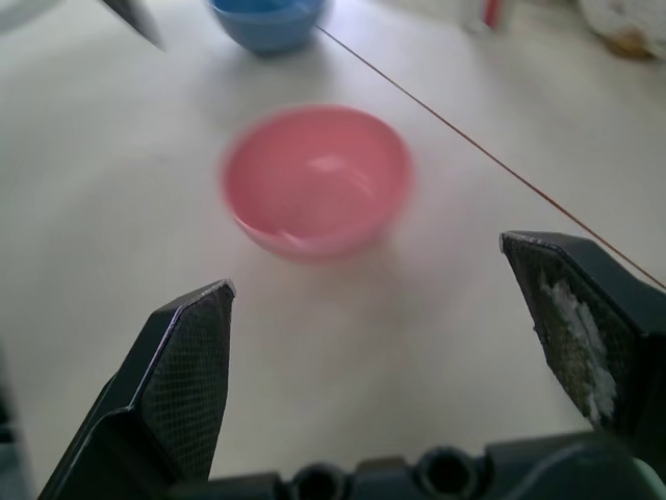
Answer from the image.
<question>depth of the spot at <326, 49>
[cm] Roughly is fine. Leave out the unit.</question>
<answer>43</answer>
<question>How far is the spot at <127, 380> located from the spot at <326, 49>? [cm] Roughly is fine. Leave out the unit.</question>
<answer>43</answer>
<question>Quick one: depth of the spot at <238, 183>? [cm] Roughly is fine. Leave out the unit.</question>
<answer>29</answer>
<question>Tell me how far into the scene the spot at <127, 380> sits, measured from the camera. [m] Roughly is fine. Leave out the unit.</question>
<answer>0.06</answer>
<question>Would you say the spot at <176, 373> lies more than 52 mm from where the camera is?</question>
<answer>yes</answer>
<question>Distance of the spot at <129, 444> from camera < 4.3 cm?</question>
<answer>no</answer>
